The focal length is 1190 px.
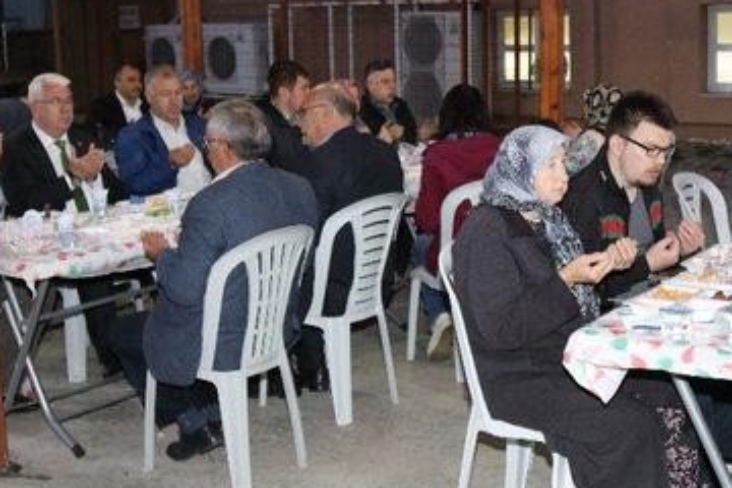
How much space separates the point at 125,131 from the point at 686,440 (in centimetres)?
362

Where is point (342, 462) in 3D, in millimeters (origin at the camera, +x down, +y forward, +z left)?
(824, 4533, 87)

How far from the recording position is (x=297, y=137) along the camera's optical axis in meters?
6.39

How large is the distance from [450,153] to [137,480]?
6.98 ft

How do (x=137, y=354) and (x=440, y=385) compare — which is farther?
(x=440, y=385)

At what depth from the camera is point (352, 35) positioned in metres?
13.4

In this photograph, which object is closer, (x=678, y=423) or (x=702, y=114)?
(x=678, y=423)

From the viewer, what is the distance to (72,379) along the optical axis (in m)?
5.69

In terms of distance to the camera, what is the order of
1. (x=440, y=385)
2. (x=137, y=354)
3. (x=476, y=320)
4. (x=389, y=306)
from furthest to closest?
(x=389, y=306), (x=440, y=385), (x=137, y=354), (x=476, y=320)

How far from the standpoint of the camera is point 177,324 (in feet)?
13.6

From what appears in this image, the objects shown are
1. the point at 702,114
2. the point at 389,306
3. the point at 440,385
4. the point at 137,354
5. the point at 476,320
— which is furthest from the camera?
the point at 702,114

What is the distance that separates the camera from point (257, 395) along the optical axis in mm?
5389

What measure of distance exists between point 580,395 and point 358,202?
6.27 ft

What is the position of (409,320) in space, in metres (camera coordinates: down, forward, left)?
(0.38, 5.91, -0.22)

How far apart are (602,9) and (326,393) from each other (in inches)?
305

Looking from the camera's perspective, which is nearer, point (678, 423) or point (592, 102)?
point (678, 423)

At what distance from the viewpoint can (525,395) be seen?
3375mm

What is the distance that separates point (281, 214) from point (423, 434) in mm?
1157

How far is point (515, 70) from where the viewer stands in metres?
11.4

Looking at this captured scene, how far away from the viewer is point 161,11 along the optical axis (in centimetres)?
1612

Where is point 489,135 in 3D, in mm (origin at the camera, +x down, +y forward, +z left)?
(-531, 5789, -601)

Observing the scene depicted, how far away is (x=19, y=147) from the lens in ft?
18.0

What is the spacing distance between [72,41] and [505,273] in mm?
15150
